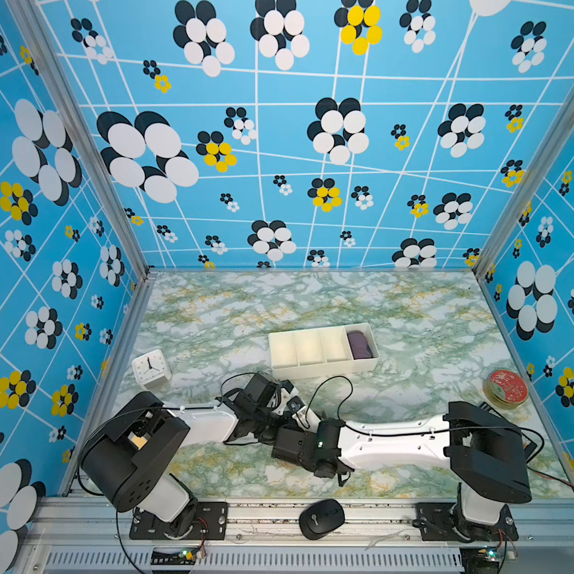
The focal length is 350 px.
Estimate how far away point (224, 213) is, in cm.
109.2
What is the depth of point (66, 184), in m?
0.860
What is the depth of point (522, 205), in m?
1.024
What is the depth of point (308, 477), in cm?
81.1
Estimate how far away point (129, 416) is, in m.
0.483
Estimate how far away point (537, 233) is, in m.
0.980
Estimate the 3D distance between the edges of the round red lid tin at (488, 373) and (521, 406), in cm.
10.5
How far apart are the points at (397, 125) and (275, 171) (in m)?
0.340
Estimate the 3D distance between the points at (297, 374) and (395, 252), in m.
0.580
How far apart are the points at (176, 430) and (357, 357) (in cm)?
57.7
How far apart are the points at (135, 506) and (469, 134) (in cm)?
106.2
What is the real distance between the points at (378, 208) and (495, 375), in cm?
57.3
